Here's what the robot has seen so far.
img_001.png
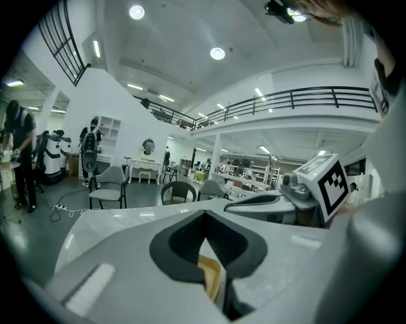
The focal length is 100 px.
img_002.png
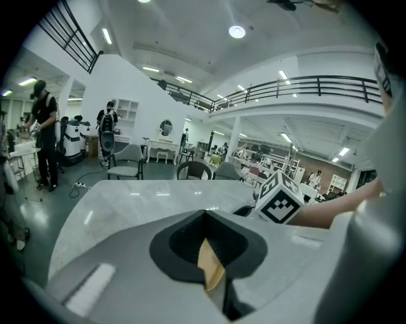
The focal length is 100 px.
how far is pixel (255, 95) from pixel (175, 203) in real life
It comes to 4.36m.
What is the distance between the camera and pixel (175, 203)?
The depth is 0.41m.
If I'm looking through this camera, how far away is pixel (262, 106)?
2.40m.
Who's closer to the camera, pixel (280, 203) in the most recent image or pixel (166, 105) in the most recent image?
That's pixel (280, 203) in the most recent image.
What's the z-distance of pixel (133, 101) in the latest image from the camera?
The camera is 2.22m from pixel (133, 101) in the latest image.
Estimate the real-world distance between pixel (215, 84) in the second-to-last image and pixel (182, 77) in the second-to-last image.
Roughly 2.02m in a straight line.
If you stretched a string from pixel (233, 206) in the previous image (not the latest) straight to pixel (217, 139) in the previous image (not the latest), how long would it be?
It comes to 3.80m.
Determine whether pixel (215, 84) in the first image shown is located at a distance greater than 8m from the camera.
Nope.
